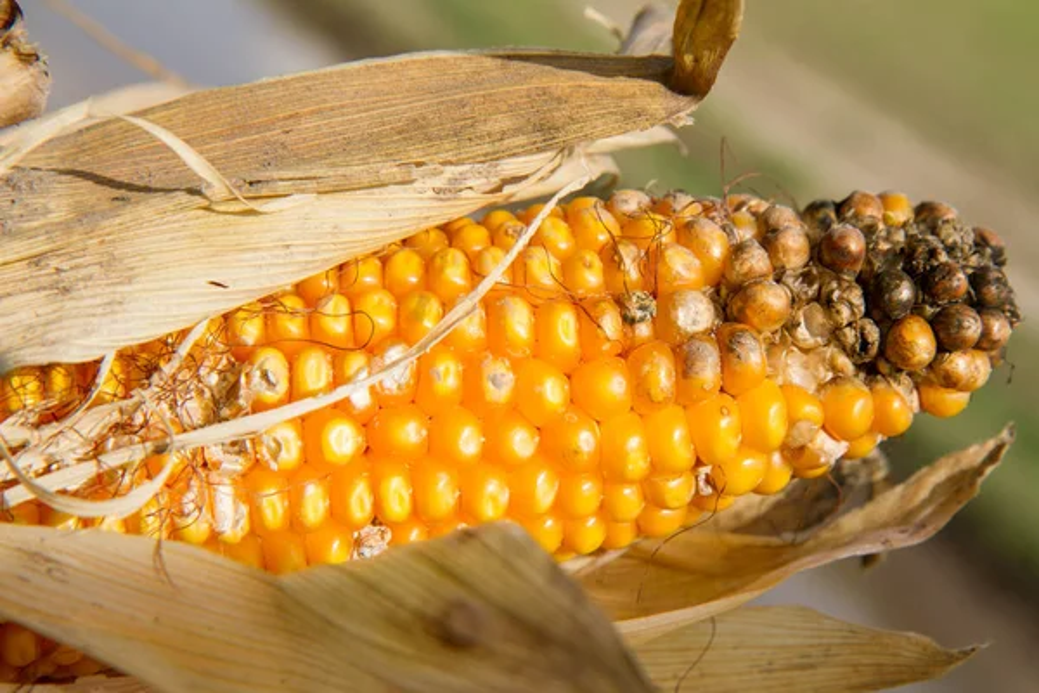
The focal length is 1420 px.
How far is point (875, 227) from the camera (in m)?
0.191
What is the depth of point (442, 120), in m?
0.187
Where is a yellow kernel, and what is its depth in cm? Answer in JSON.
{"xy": [764, 416], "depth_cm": 18.2}
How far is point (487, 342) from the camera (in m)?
0.182
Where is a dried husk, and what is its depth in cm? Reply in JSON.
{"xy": [771, 560], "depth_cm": 20.9}
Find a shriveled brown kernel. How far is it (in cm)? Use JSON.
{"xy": [740, 357], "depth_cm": 17.9}
